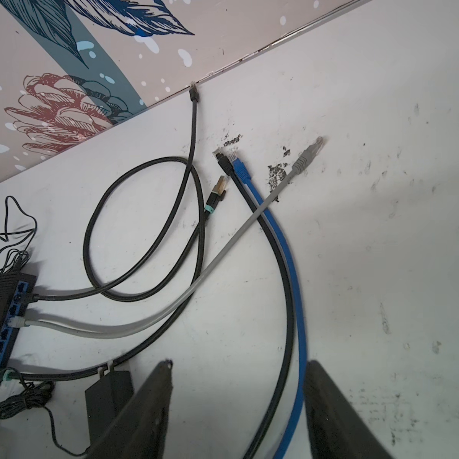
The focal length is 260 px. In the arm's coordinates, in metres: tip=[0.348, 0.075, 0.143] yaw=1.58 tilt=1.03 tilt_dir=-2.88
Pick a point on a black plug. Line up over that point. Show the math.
Black plug: at (224, 159)
Spot straight below the gripper: (300, 376)
Offset right in the picture ≈ -0.062 m
Offset up in the picture ≈ 0.221 m
Picture right, in the arm's axes = (cos(yaw), sin(yaw)) = (cos(1.58), sin(1.58)) = (-0.009, 1.000)
Picture up, in the arm's axes = (-sin(yaw), cos(yaw)) = (-1.000, -0.009)
Move = offset right × picture right + offset up × picture up = -0.062 × (-0.009, 1.000) + 0.221 × (-1.000, -0.009) = (-0.220, -0.064) m
Target = tip + move = (0.348, 0.075) + (-0.220, -0.064) = (0.128, 0.011) m
Distance to move = √((-0.220)² + (-0.064)²) = 0.229 m
Already lined up (within 0.02 m)? 0.229 ≥ 0.02, so no
